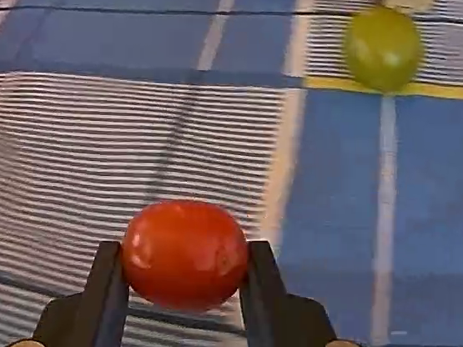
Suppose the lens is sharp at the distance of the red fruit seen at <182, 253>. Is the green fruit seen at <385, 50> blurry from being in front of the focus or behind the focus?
behind the focus
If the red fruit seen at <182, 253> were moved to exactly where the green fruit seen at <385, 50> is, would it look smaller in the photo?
yes
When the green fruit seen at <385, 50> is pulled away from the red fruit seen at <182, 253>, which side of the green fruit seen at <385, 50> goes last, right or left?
left
